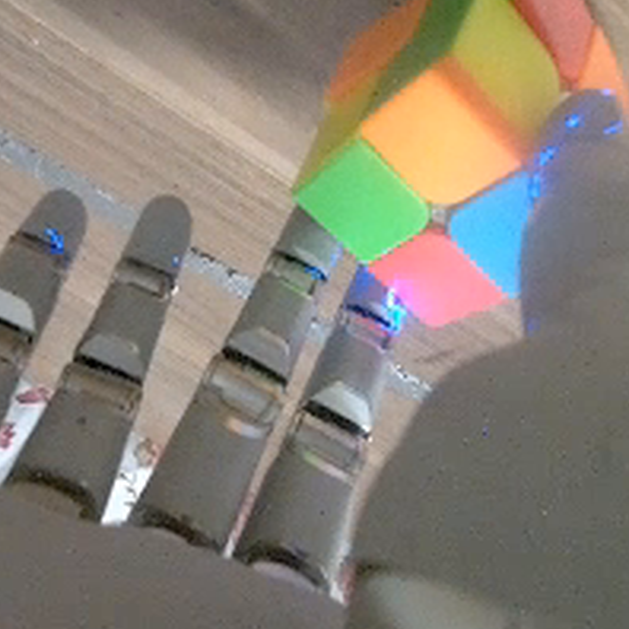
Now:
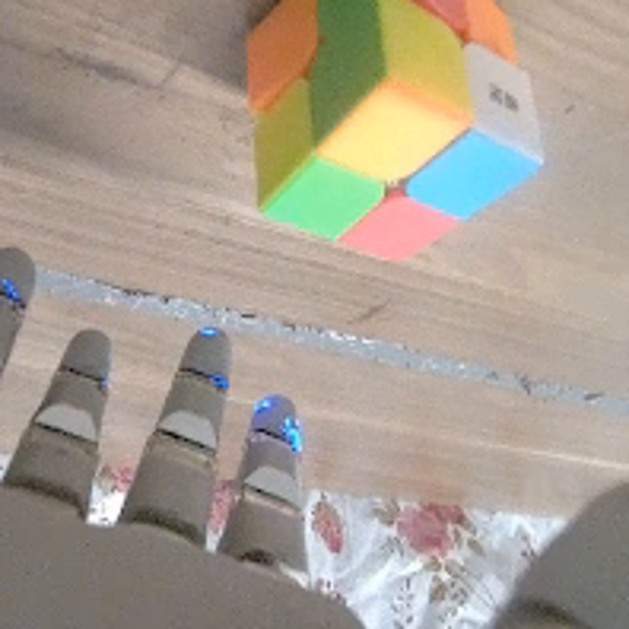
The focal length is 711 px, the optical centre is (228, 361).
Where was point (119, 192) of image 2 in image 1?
[203, 135]
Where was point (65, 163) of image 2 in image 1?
[155, 87]
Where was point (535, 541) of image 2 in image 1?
out of view
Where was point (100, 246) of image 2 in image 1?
[176, 191]
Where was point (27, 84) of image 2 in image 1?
out of view
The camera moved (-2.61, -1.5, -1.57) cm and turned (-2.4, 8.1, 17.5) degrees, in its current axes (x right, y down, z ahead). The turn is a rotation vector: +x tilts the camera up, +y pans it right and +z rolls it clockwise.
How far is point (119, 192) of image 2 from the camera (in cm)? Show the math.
In image 1: (203, 135)
Lens distortion: small, but non-square pixels can throw off triangulation
Depth: about 25.0 cm
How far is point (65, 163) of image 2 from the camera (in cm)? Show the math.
In image 1: (155, 87)
Lens distortion: small, but non-square pixels can throw off triangulation
Depth: about 23.6 cm
